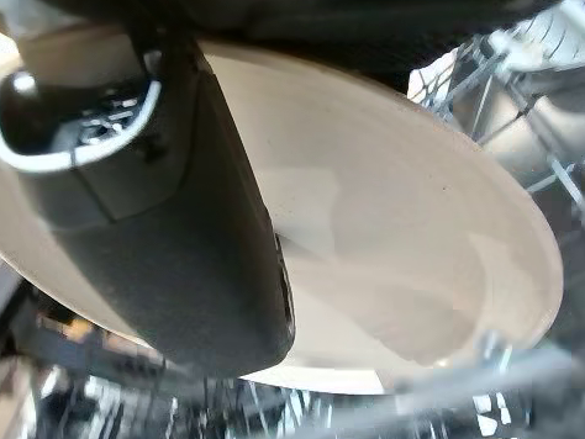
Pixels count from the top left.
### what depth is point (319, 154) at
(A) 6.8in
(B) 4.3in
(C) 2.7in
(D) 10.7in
(B)

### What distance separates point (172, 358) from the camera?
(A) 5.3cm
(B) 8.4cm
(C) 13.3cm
(B)

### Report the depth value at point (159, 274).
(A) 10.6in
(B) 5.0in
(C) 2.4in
(C)

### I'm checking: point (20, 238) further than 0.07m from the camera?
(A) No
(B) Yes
(B)

